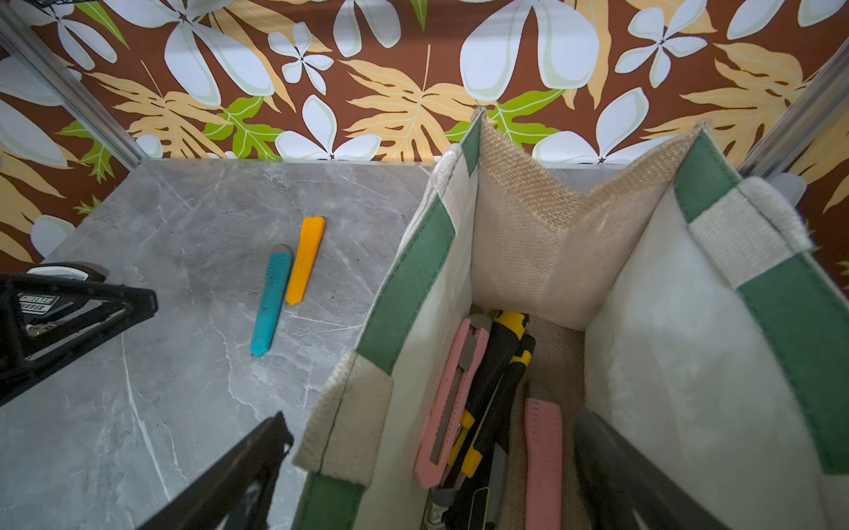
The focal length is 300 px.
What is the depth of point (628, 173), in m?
0.17
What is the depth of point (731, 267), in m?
0.14
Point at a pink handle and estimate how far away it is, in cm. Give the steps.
Location: (544, 422)
Edge pixels: (528, 464), (562, 464)
Size in the image = 562 − 528 = 34 px
True size ≈ 3.0 cm
Distance = focal length × true size ÷ size in the image = 300 × 3.0 ÷ 34 = 26.5 cm
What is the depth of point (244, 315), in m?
0.40
